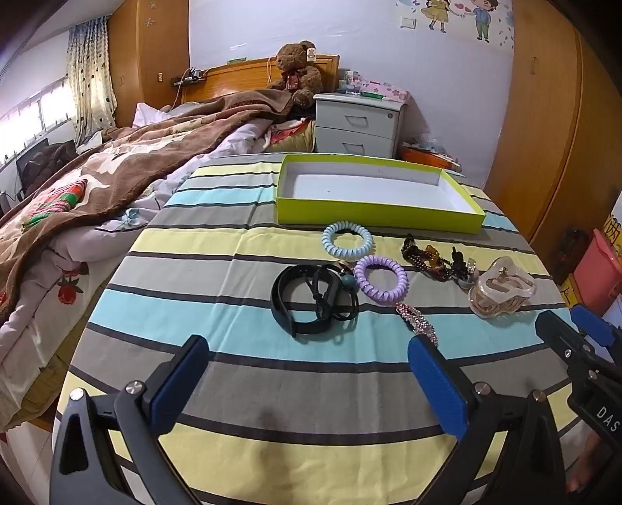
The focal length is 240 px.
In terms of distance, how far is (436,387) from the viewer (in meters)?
0.076

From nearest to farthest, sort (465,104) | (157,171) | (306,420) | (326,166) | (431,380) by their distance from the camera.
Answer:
(431,380), (306,420), (326,166), (157,171), (465,104)

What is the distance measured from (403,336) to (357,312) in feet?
0.139

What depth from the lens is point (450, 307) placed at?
19.0cm

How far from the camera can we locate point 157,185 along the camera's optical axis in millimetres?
483

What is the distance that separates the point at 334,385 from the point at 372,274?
0.110 metres

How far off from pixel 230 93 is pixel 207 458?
2045 millimetres

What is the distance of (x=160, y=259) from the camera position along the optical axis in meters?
0.225

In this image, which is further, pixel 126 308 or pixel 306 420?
pixel 126 308

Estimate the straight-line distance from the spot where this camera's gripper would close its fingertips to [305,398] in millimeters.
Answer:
50

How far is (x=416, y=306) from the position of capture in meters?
0.191

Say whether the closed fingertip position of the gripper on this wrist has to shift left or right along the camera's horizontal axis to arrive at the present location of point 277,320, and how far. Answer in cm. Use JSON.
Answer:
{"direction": "left", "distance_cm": 2.3}

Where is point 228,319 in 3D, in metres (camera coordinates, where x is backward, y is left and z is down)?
(-0.179, 0.063, 0.042)

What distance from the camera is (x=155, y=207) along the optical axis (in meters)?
0.462

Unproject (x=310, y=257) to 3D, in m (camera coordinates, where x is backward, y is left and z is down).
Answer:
(-0.231, -0.003, -0.009)

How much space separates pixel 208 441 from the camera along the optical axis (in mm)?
111

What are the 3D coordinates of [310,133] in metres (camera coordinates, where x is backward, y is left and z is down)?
(-1.032, -0.012, -0.648)

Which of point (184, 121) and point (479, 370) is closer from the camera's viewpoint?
point (479, 370)

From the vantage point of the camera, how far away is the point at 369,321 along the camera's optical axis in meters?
0.181

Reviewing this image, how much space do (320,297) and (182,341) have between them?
4.48 inches

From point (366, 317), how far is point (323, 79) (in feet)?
4.852

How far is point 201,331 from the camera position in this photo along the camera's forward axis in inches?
6.67

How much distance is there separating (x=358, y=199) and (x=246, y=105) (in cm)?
94.9

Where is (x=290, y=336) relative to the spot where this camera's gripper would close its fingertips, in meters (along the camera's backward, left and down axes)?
(-0.040, 0.013, 0.017)

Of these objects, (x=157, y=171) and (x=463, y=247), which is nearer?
(x=463, y=247)

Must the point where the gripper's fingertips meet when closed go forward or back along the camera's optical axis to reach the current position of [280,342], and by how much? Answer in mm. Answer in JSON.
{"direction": "forward", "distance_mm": 37}

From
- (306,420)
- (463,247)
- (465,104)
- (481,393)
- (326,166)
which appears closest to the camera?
(481,393)
